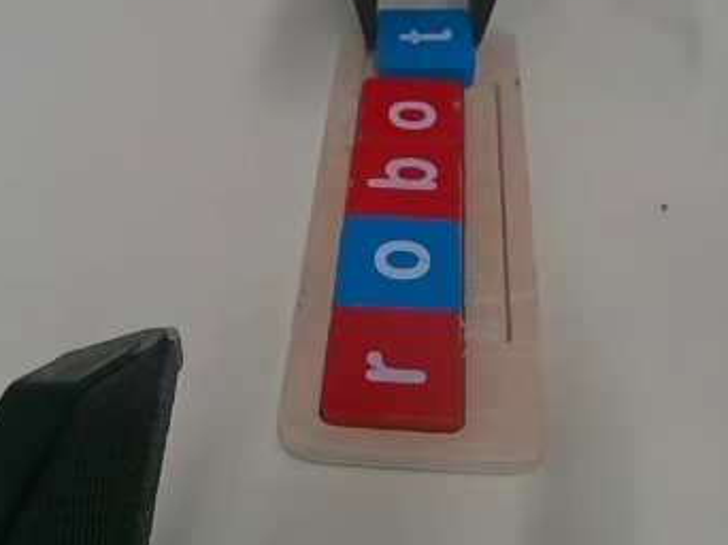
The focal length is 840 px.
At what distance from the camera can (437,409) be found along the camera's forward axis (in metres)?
0.203

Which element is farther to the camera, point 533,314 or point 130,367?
point 533,314

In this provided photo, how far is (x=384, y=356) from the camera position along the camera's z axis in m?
0.214

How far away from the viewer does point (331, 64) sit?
317mm

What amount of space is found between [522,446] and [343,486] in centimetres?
4.5

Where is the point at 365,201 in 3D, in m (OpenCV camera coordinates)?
(0.002, -0.022, 0.248)

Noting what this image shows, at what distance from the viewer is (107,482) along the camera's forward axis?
81 mm

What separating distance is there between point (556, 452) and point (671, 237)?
85 millimetres

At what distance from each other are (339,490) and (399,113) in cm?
12.7

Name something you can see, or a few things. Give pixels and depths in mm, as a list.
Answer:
- wooden tray (505, 294): 235 mm

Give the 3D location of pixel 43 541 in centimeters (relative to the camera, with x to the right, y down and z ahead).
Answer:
(-2.5, 2.1, 6.8)

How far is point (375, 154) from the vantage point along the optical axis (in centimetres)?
26.1

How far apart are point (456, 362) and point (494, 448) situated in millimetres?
23

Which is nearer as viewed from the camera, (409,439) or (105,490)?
(105,490)

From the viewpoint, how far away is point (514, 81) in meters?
0.300

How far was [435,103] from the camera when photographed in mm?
278

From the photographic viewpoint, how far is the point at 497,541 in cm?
19.4

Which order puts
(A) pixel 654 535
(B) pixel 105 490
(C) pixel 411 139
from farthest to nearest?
(C) pixel 411 139
(A) pixel 654 535
(B) pixel 105 490
